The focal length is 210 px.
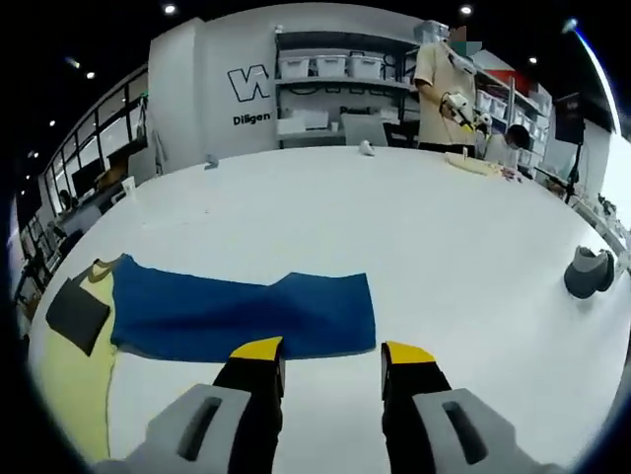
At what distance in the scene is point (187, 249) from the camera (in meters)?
0.277

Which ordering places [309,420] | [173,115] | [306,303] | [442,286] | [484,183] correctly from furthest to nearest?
1. [173,115]
2. [484,183]
3. [442,286]
4. [306,303]
5. [309,420]

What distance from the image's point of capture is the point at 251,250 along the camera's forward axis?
10.67 inches

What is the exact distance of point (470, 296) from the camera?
19.2 centimetres

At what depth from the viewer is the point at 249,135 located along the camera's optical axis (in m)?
2.156

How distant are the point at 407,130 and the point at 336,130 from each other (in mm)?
812

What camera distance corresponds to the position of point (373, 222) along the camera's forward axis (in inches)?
12.61

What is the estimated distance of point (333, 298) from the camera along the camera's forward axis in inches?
7.80

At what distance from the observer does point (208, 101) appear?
5.786 ft

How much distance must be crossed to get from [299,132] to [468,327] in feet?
6.463

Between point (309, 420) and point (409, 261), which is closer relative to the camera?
point (309, 420)

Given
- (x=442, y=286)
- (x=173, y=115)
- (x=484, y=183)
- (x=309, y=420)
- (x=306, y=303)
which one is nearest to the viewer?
(x=309, y=420)

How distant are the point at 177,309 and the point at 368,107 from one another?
2708 millimetres

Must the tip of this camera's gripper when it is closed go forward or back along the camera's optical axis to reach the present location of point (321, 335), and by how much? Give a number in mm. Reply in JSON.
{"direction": "forward", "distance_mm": 41}

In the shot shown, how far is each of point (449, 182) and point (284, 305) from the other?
548 mm

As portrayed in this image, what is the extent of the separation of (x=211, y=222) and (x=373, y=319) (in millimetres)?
321

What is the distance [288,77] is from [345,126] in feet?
2.547

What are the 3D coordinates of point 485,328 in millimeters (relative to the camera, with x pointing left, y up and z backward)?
(-163, -83, -157)

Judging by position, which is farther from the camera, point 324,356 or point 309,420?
point 324,356

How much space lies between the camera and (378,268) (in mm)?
239

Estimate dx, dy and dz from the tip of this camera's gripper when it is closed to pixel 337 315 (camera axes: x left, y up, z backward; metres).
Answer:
(0.002, -0.007, -0.055)

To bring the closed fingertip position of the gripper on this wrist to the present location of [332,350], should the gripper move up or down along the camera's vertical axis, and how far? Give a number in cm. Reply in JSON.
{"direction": "down", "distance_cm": 3.0}

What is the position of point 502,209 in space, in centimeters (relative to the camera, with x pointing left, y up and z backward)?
(-43.4, 9.3, -37.6)

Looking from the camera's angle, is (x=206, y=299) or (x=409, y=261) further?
(x=409, y=261)

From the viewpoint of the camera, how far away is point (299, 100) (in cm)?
198.2

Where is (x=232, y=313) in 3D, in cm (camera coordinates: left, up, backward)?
(9.1, -6.3, -17.8)

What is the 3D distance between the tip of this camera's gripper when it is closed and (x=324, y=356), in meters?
0.046
